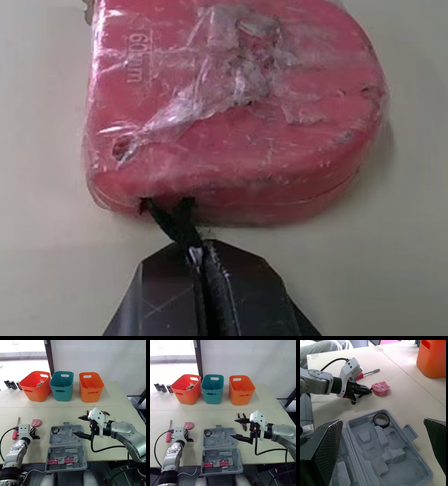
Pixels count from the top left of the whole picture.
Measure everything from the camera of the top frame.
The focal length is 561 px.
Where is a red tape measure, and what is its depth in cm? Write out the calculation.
Location: (236, 96)
Endpoints: (87, 101), (386, 101)
Size in pixels = 386 − 87 = 299 px
Actual size ≈ 5.5 cm
Distance = focal length × actual size / size in pixels = 561 × 5.5 / 299 = 10.3 cm
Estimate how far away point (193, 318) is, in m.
0.076
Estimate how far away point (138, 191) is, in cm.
9.3
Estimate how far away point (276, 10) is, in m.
0.113
